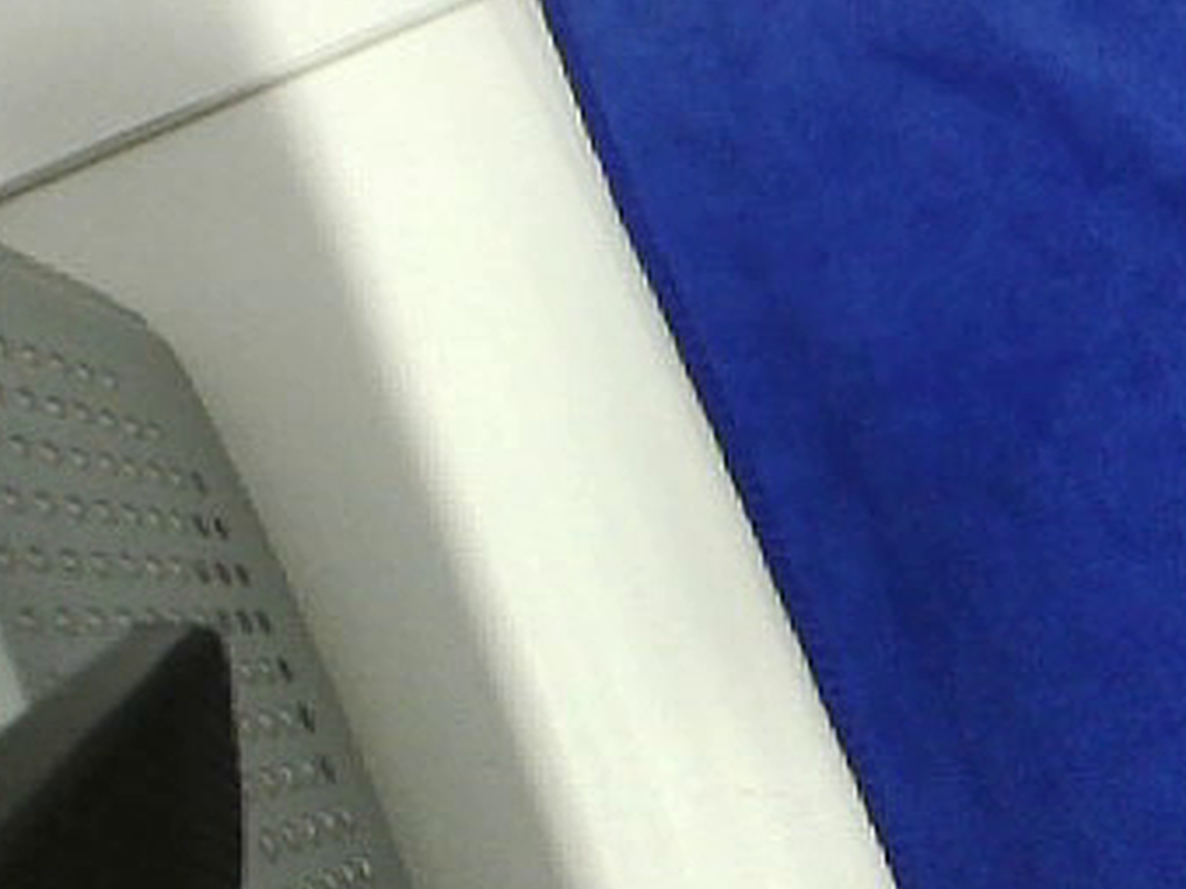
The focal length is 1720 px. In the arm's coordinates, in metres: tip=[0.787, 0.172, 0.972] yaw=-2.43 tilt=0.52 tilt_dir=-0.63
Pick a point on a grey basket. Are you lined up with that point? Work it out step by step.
Grey basket: pixel (29, 460)
Going straight down, the gripper lands at: (850, 610)
Error right in the image ~ -0.120 m
Error up in the image ~ 0.025 m
Image right, in the arm's axes = (cos(yaw), sin(yaw)) = (cos(-2.43), sin(-2.43)) = (-0.757, -0.653)
Image up, in the arm's axes = (-sin(yaw), cos(yaw)) = (0.653, -0.757)
Move = error right * image right + error up * image up = -0.120 * (-0.757, -0.653) + 0.025 * (0.653, -0.757) = (0.107, 0.059) m
Goal = tip + move = (0.787, 0.172) + (0.107, 0.059) = (0.894, 0.231) m
Length of the move = sqrt(0.107**2 + 0.059**2) = 0.122 m
Lined up (within 0.02 m)? 0.122 >= 0.02, so no
